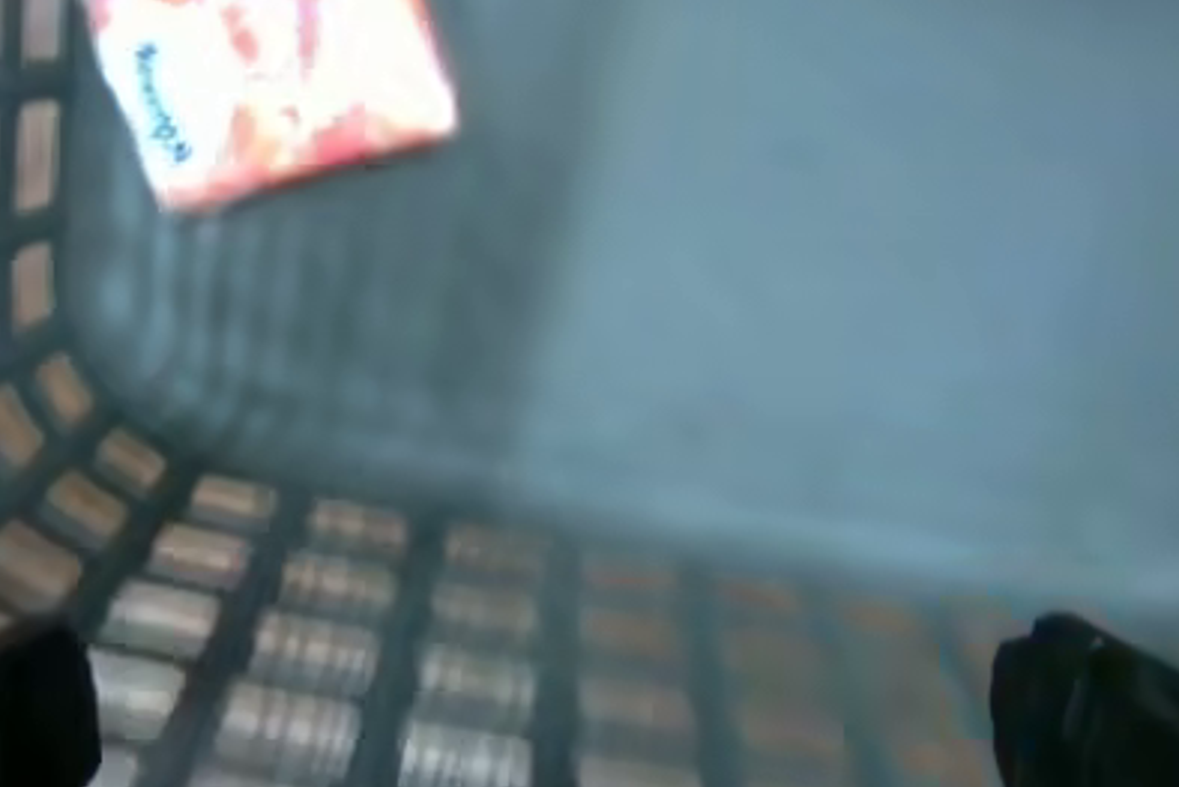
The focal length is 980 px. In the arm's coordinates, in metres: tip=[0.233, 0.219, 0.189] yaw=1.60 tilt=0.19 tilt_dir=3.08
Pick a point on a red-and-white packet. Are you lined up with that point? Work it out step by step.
Red-and-white packet: pixel (261, 31)
Spot straight below the gripper: (545, 281)
Error right in the image ≈ -0.064 m
Error up in the image ≈ 0.063 m
Image right, in the arm's axes = (cos(yaw), sin(yaw)) = (cos(1.60), sin(1.60)) = (-0.029, 1.000)
Image up, in the arm's axes = (-sin(yaw), cos(yaw)) = (-1.000, -0.029)
Move = error right × image right + error up × image up = -0.064 × (-0.029, 1.000) + 0.063 × (-1.000, -0.029) = (-0.061, -0.066) m
New position = tip + move = (0.233, 0.219) + (-0.061, -0.066) = (0.172, 0.153) m
Distance to move = √((-0.061)² + (-0.066)²) = 0.090 m
Lined up (within 0.02 m)? 0.090 ≥ 0.02, so no
